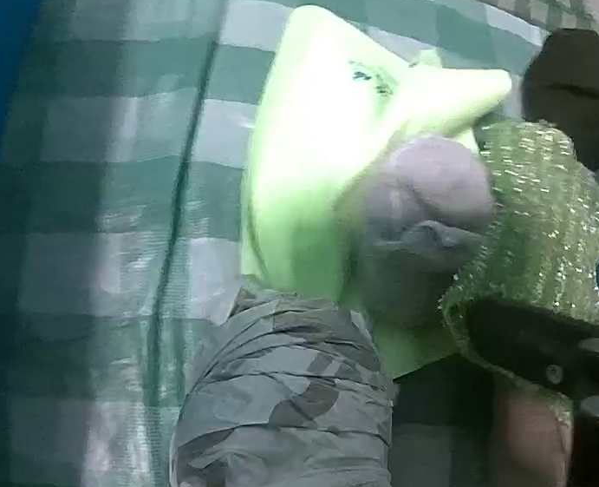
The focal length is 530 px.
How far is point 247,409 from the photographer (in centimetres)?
10.3

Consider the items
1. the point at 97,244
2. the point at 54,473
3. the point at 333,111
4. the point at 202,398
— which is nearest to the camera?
the point at 202,398

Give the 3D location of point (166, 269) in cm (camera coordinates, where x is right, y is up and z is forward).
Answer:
(-4.6, -0.8, 18.1)

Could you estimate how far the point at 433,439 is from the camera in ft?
0.61

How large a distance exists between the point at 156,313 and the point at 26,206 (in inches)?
2.53

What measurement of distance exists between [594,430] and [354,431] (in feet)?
0.16

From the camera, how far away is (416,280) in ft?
0.55

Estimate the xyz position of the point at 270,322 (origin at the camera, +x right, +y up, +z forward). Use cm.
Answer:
(-0.7, -1.8, 12.0)

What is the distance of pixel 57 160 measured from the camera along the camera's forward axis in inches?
7.25

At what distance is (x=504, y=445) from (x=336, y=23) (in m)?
0.19

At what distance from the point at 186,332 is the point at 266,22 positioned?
0.14 meters

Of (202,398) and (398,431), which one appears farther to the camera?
(398,431)

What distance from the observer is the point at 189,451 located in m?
0.10

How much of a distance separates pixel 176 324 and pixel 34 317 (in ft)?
0.17

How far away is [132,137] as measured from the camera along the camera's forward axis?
0.635 feet

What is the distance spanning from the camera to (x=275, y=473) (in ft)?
0.31

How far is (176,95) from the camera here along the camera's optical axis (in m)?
0.20

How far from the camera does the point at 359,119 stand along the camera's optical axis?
20.3 cm

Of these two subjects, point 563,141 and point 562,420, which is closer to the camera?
point 562,420

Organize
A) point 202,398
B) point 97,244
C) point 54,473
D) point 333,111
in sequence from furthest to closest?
1. point 333,111
2. point 97,244
3. point 54,473
4. point 202,398

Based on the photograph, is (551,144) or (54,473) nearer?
(54,473)

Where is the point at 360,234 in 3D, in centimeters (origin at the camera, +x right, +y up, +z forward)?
(2.0, 0.3, 17.8)

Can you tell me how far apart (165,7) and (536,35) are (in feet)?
0.66
